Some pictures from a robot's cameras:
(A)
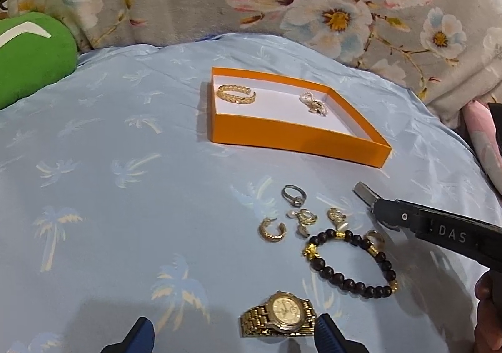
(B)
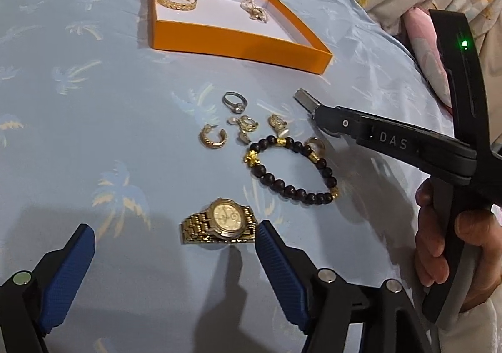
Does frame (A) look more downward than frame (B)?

no

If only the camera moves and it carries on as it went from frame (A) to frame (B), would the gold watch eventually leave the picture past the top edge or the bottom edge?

the top edge

